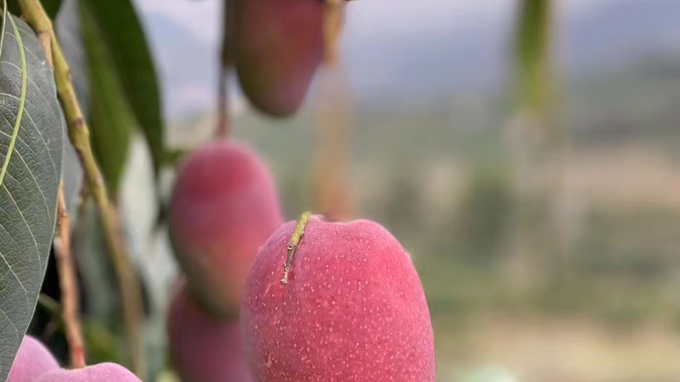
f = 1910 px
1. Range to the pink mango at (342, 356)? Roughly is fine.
29 inches
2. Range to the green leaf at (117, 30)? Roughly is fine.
42 inches
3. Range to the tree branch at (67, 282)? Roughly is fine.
31 inches
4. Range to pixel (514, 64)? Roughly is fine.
40 inches
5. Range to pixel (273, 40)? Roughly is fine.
39 inches
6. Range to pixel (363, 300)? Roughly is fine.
29 inches
